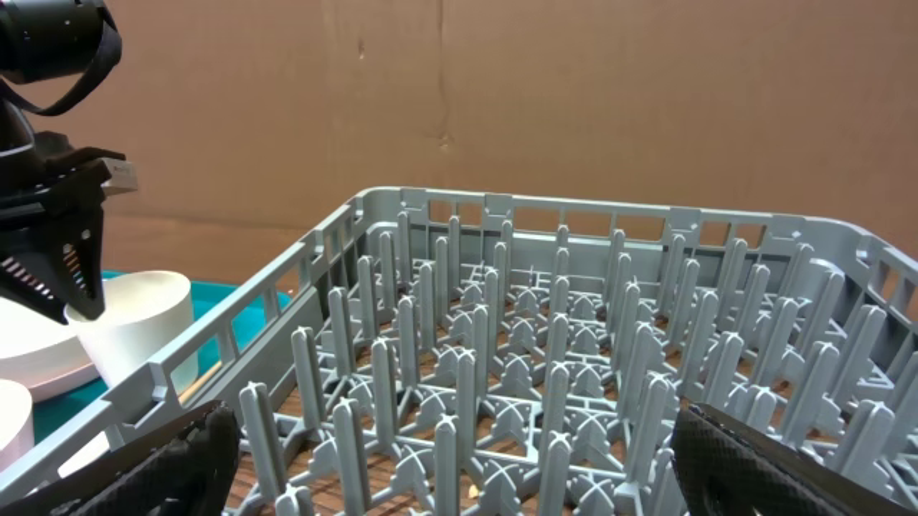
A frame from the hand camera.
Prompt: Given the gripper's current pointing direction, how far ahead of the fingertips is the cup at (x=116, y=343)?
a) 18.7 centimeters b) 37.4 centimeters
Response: a) 18.7 centimeters

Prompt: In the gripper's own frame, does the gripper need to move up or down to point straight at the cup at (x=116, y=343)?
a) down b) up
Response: a) down

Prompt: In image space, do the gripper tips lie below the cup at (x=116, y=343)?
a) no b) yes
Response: b) yes

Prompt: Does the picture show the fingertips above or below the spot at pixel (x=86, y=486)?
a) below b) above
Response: b) above

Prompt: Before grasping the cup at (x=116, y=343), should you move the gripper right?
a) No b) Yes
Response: a) No

